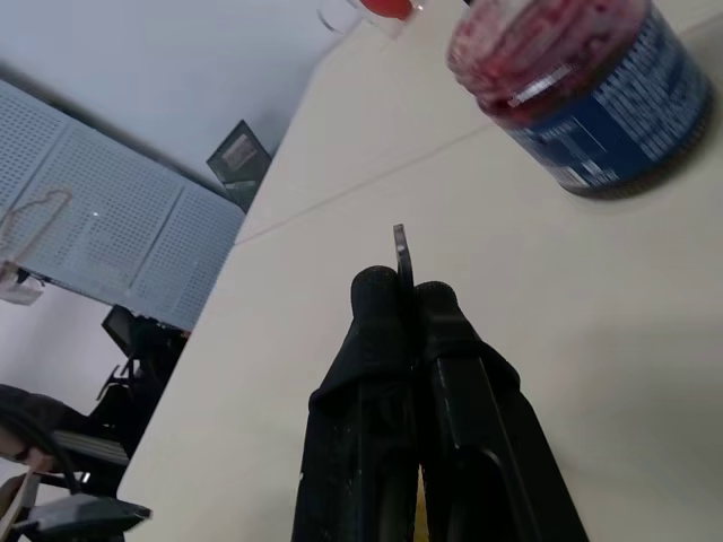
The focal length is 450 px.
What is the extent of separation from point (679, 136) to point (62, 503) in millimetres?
295

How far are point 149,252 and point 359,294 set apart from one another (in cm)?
153.5

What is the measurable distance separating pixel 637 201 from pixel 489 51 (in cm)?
8.0

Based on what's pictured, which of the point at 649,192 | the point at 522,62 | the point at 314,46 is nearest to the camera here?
the point at 522,62

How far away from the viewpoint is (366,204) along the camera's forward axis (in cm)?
36.9

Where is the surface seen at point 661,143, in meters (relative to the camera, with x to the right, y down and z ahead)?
(0.106, -0.045, 0.153)

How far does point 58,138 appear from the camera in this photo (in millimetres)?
1313

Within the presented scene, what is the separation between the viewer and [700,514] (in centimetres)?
10.9

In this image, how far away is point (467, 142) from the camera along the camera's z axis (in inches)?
11.27

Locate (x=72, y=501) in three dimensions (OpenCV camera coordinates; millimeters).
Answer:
(-129, 104, 199)

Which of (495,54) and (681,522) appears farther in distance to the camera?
(495,54)

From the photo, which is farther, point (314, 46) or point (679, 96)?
point (314, 46)

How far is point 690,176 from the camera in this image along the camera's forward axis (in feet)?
0.503

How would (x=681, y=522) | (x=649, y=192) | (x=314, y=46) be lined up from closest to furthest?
(x=681, y=522) → (x=649, y=192) → (x=314, y=46)

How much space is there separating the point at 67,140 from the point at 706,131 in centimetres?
157.2

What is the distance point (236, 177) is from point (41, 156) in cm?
59.2

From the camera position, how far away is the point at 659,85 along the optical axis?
0.478 ft

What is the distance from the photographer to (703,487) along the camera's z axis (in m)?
0.111

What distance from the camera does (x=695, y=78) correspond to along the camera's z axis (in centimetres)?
15.4

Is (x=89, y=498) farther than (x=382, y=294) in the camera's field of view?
Yes

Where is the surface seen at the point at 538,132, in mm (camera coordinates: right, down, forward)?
(63, -48, 154)

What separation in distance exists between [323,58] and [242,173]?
0.467 meters

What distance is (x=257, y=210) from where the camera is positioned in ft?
2.282
